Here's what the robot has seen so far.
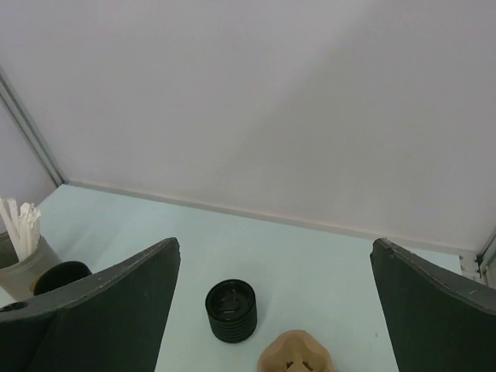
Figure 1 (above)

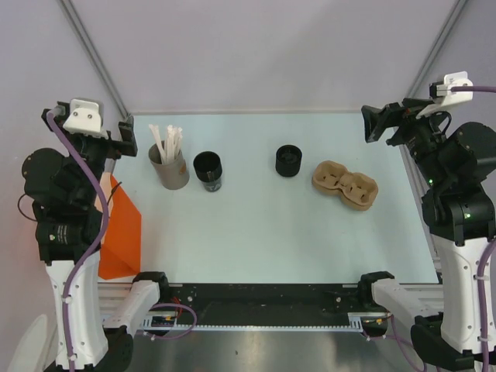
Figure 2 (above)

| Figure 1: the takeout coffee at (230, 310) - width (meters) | 0.086 |
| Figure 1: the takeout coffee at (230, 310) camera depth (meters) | 0.603 |
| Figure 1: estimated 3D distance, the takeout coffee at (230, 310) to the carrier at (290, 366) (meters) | 0.140 |
